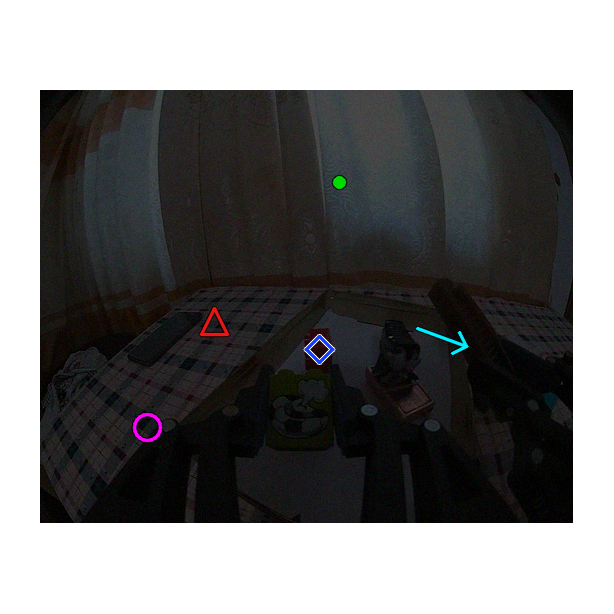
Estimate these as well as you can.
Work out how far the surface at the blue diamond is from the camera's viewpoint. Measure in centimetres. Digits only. 17.0
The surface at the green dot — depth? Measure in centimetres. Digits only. 36.2
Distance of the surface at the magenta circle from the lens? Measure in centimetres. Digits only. 14.9
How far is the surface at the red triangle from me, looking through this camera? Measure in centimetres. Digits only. 36.3
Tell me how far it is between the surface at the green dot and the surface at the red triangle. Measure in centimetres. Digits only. 35.8
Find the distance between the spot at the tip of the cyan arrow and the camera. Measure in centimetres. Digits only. 9.5
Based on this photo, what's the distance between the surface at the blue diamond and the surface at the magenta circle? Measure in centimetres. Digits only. 20.3
